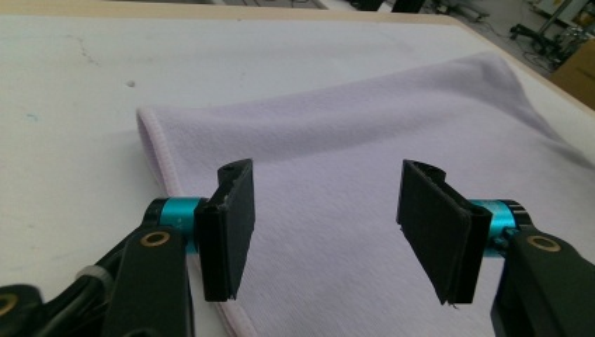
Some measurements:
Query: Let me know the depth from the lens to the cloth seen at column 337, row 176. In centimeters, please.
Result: Around 20.3 cm
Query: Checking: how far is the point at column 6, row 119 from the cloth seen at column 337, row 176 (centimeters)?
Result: Around 19.1 cm
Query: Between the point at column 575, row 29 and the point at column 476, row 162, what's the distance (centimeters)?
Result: Around 400.6 cm
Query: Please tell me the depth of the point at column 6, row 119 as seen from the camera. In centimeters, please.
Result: Around 16.4 cm
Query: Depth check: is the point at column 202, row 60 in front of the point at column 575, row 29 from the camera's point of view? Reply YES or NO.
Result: YES
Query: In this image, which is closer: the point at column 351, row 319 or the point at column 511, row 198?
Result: The point at column 351, row 319
